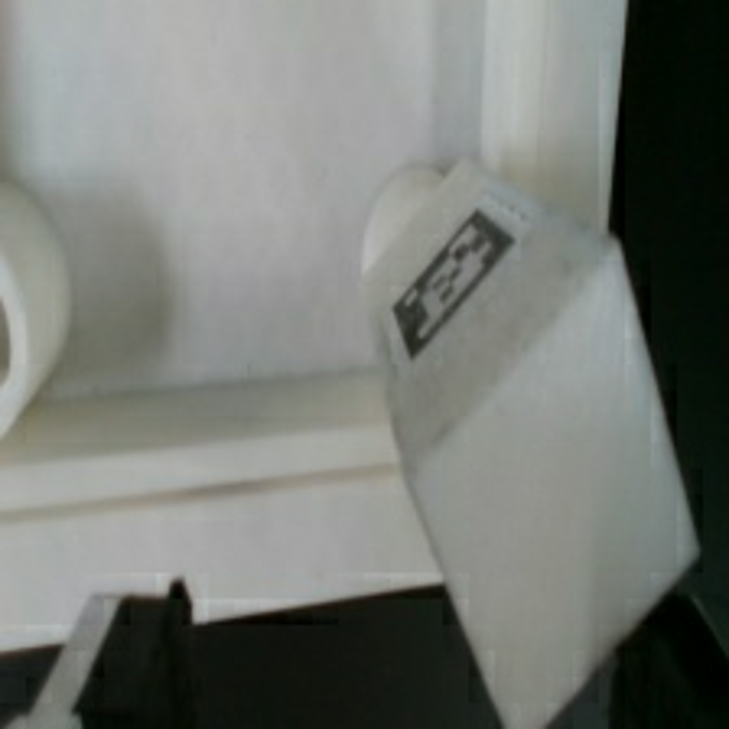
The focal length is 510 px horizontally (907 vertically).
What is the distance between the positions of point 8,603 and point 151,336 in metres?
0.052

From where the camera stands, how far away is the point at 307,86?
143 mm

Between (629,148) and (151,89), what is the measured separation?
142mm

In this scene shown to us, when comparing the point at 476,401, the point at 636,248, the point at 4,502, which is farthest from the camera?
the point at 636,248

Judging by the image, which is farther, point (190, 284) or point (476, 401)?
point (190, 284)

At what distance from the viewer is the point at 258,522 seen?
0.137 meters

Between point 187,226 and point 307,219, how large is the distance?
0.034 meters

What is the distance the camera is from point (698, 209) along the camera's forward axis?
0.170 meters

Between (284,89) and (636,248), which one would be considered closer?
(284,89)

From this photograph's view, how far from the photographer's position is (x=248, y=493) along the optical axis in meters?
0.135

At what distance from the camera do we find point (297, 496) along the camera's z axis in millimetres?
137

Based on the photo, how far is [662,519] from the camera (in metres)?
0.073

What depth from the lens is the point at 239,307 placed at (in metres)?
0.152

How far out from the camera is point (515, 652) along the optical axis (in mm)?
74

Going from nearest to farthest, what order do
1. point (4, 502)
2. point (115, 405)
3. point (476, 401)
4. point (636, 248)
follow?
point (476, 401) < point (4, 502) < point (115, 405) < point (636, 248)

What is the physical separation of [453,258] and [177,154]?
84 mm

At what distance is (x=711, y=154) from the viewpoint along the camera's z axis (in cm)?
16.7

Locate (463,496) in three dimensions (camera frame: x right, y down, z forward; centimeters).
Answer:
(1.3, 1.0, 6.9)

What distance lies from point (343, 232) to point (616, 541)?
9.7 cm

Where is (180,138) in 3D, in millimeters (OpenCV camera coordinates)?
(-52, -34, 141)

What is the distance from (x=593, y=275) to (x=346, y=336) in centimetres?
9.8

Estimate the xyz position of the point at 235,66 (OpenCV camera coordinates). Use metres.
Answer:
(-0.036, -0.045, 0.140)
